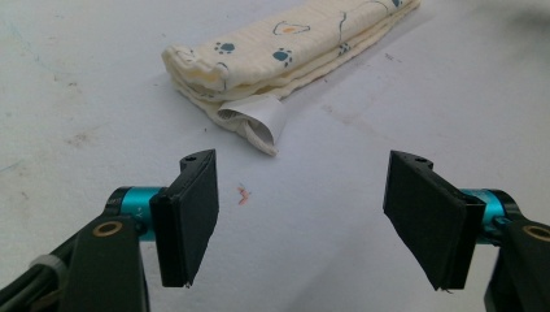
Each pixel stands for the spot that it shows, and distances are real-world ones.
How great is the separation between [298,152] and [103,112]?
13.3 cm

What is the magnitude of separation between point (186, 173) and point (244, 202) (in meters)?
0.077

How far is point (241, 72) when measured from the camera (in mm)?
169

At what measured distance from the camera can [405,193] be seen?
0.293 feet

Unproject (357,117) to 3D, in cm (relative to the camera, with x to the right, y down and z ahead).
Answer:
(6.0, -2.8, 20.5)

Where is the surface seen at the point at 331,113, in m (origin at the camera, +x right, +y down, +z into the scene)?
(0.041, -0.031, 0.205)

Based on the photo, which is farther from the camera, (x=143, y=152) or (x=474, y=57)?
(x=474, y=57)

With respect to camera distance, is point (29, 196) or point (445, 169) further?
point (445, 169)

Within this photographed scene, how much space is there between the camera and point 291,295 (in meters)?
0.131

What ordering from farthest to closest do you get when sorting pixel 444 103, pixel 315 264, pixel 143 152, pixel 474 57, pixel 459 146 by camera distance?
pixel 474 57, pixel 444 103, pixel 459 146, pixel 143 152, pixel 315 264

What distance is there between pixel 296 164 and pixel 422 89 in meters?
0.138

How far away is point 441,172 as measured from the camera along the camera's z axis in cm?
18.2

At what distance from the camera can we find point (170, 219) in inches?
2.69

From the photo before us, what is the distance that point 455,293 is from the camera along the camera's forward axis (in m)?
0.138

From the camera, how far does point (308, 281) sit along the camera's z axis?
0.442ft

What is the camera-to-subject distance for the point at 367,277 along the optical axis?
13.8 cm

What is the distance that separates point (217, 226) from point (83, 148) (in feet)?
0.319

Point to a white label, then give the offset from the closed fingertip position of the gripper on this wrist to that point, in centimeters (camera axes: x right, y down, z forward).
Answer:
(257,120), offset (-2.0, -2.9, 5.9)
